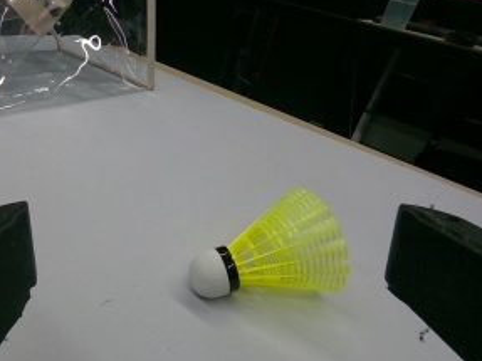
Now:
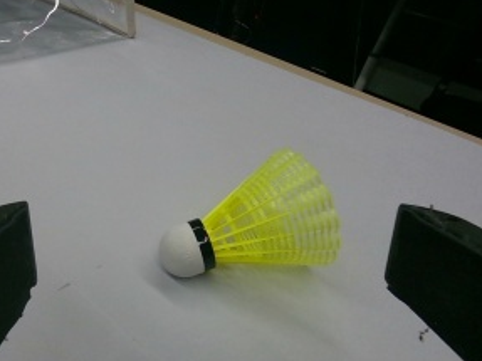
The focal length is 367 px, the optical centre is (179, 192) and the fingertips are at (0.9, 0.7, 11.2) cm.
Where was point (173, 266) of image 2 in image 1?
[202, 287]
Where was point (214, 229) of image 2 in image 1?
[238, 254]
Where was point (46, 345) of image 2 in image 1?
[90, 352]
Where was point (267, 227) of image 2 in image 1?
[285, 253]
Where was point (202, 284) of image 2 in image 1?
[226, 305]
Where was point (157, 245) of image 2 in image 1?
[186, 269]
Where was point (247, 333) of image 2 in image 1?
[268, 349]
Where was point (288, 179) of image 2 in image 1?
[303, 212]
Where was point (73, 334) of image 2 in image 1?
[113, 344]
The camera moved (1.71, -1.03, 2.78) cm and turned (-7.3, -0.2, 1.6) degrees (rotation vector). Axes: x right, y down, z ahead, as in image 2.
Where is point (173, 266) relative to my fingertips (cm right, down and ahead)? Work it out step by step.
Match in image 1: (202, 287)
Lens distortion: small
Without the rotation = (202, 287) rotated by (7.3, 0.2, -1.6) degrees = (205, 238)
Parallax in x = 205 - 173 = 32 px
Pixels from centre = 205 - 179 = 26 px
Depth = (focal length · move right - pixels from centre · move ahead) / parallax = (367 · 1.71 - 26 · 2.78) / 32 = (627.57 - 72.28) / 32 = 555.29 / 32 = 17.4 cm
Right of the camera = (x - centre x) · depth / focal length = (173 - 179) · 17.4 / 367 = -0.3 cm
Down from the camera = (y - centre y) · depth / focal length = (266 - 192) · 17.4 / 367 = 3.5 cm
From the fingertips = (right, down, depth) - fingertips = (-0.3, 3.5, 17.4) - (0.9, 0.7, 11.2) = (-1.2, 2.8, 6.2) cm
Would the fingertips close on that exact spot? no
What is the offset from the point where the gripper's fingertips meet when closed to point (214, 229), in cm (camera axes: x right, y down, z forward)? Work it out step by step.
Match in image 1: (238, 254)
Lens distortion: small
Without the rotation = (238, 254) rotated by (7.3, 0.2, -1.6) degrees = (240, 205)
Parallax in x = 240 - 214 = 26 px
Pixels from centre = 240 - 179 = 61 px
Depth = (focal length · move right - pixels from centre · move ahead) / parallax = (367 · 1.71 - 61 · 2.78) / 26 = (627.57 - 169.58) / 26 = 457.99 / 26 = 17.6 cm
Right of the camera = (x - centre x) · depth / focal length = (214 - 179) · 17.6 / 367 = 1.7 cm
Down from the camera = (y - centre y) · depth / focal length = (229 - 192) · 17.6 / 367 = 1.8 cm
From the fingertips = (right, down, depth) - fingertips = (1.7, 1.8, 17.6) - (0.9, 0.7, 11.2) = (0.8, 1.1, 6.4) cm
Would the fingertips close on that exact spot? no
